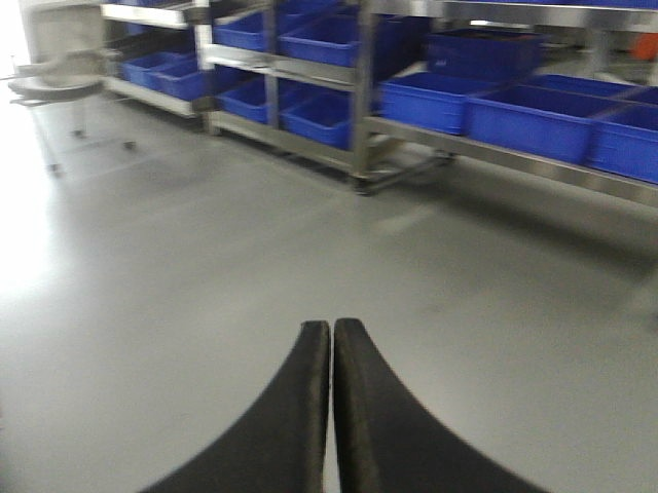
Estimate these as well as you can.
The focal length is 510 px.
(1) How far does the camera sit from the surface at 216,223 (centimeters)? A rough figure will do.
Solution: approx. 227 centimeters
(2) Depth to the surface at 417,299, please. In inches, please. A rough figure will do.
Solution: approx. 69 inches
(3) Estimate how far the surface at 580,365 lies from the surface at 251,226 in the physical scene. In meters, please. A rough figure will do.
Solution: approx. 1.36 meters
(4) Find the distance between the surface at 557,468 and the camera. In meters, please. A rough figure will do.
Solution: approx. 1.16 meters
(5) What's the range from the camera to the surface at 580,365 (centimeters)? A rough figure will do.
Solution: approx. 146 centimeters
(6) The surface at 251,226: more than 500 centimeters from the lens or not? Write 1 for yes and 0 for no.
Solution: 0
